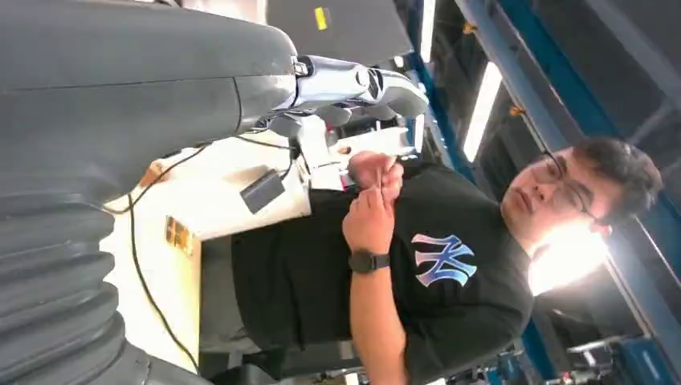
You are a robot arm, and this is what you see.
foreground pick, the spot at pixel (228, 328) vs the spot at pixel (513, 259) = The spot at pixel (513, 259).
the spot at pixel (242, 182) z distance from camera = 642 mm.
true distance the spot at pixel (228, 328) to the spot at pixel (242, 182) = 338 mm.
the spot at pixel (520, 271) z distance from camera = 626 mm.
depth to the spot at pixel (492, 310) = 591 mm.
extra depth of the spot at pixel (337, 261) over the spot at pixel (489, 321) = 141 mm.
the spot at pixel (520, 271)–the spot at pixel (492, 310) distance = 95 mm.
